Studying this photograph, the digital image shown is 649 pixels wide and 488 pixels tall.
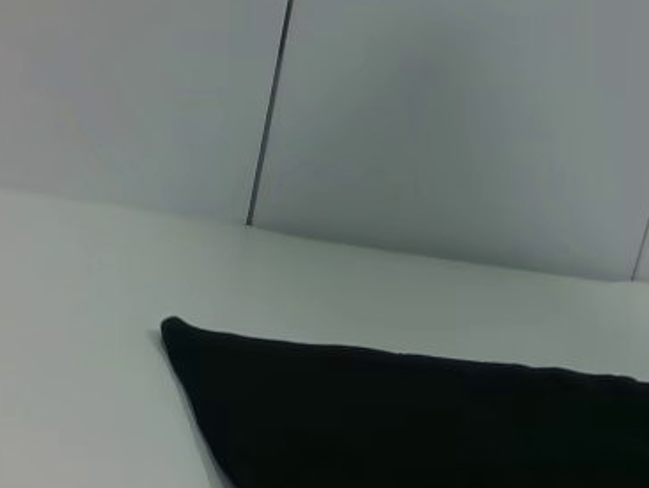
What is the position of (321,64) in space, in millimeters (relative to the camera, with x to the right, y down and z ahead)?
(-3, -154, 939)

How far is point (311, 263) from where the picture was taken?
34.34 inches

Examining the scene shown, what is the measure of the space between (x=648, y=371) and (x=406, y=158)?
1.047ft

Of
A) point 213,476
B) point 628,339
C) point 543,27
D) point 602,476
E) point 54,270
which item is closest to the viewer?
point 213,476

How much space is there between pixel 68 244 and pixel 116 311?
15.3 cm

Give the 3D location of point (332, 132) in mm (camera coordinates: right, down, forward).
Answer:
(7, -98, 955)

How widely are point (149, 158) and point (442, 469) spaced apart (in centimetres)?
51.1

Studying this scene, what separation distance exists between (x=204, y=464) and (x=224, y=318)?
0.22 m

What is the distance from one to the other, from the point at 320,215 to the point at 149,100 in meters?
0.18

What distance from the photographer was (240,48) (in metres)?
0.92

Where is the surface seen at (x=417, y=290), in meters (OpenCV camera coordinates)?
(0.073, 0.036, 0.847)

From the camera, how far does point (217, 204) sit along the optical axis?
0.95m

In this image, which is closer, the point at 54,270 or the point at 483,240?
the point at 54,270

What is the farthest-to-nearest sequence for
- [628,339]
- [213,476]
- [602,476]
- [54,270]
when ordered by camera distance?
[628,339]
[54,270]
[602,476]
[213,476]

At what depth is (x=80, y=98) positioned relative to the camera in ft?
2.95

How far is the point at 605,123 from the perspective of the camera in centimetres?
100.8

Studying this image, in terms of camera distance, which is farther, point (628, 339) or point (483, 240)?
point (483, 240)

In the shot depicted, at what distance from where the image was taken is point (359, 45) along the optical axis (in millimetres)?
942

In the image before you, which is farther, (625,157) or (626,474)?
(625,157)

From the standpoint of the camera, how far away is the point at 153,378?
21.13 inches

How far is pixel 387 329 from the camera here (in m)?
0.72

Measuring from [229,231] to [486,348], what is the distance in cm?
28.8

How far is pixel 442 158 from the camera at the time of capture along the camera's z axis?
983 mm
